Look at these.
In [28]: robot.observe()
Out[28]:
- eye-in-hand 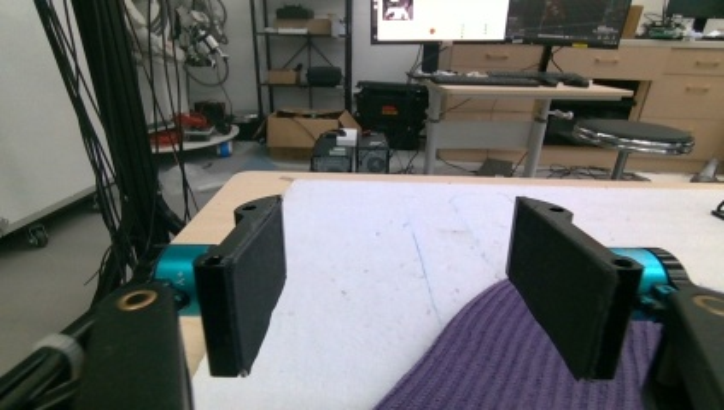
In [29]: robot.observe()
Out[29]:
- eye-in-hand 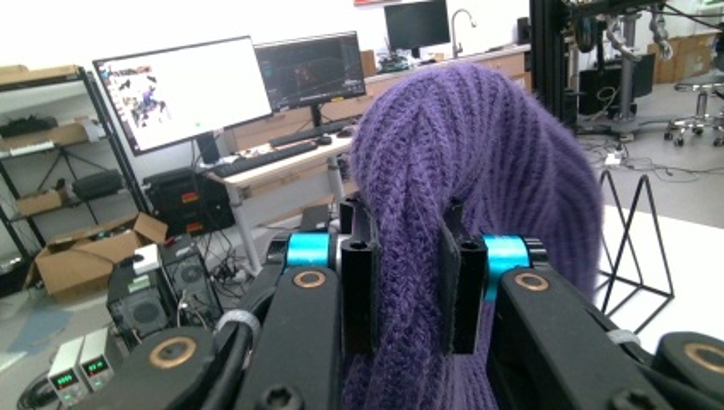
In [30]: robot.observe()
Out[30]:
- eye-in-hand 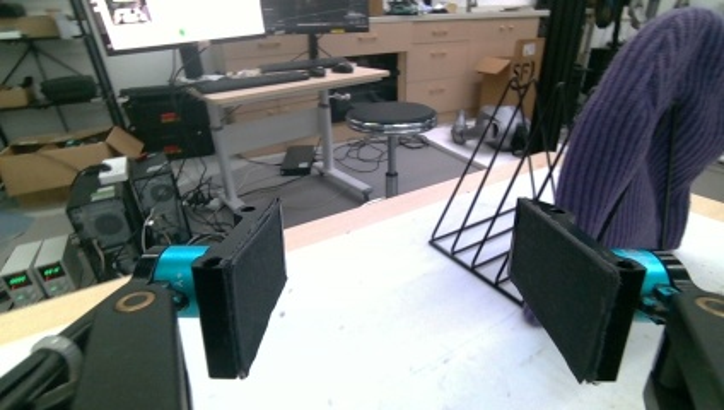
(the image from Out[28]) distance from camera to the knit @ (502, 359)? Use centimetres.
Close to 18.9 cm.
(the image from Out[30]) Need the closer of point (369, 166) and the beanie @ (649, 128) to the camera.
Looks like the beanie @ (649, 128).
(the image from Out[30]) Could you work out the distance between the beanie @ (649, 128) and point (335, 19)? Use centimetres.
173.5 cm or so.
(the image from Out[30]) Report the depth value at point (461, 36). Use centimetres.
It's about 282.8 cm away.
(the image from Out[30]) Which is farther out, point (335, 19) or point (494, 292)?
Looks like point (335, 19).
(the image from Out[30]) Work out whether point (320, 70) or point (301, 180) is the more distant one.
I think point (301, 180).
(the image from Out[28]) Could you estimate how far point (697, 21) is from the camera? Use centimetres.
That's 248.1 cm.
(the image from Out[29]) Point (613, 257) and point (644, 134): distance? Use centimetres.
I'd say 332.4 cm.
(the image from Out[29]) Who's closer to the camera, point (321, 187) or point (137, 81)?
Point (137, 81) is the nearer one.
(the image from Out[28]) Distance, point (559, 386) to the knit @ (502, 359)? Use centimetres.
2.8 cm
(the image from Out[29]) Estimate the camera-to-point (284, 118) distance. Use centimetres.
249.1 cm.
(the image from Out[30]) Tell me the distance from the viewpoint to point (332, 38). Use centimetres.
About 237.9 cm from the camera.
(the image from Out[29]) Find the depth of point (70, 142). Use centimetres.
That's 229.7 cm.
